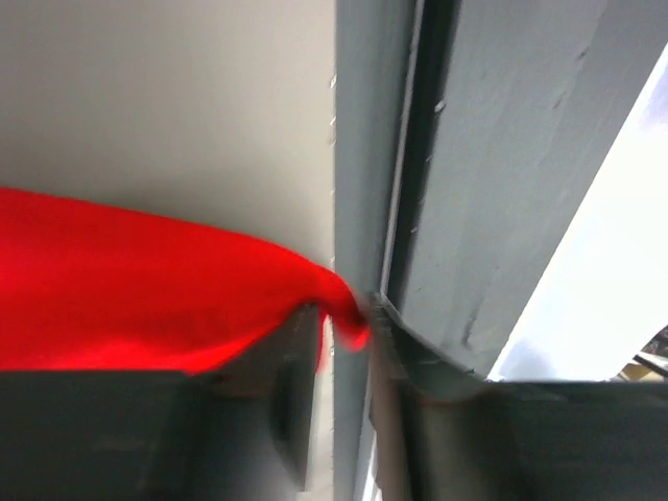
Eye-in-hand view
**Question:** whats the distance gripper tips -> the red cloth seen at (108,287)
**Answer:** 8cm

